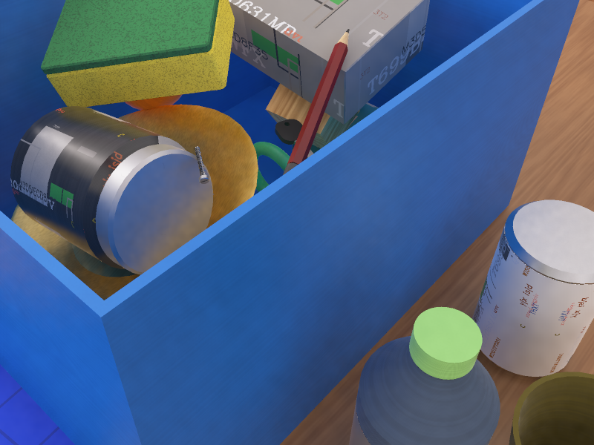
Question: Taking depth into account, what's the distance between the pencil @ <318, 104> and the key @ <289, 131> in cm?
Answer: about 7.1 cm

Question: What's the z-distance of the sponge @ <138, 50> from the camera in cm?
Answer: about 38.6 cm

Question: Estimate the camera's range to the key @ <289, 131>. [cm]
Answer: about 45.7 cm

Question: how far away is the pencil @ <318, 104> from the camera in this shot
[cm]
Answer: about 38.9 cm

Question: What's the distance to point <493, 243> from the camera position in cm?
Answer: about 54.6 cm

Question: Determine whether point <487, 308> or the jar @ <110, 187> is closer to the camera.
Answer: the jar @ <110, 187>

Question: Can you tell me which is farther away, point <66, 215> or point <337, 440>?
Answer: point <337, 440>

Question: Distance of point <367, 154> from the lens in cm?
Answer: about 30.2 cm

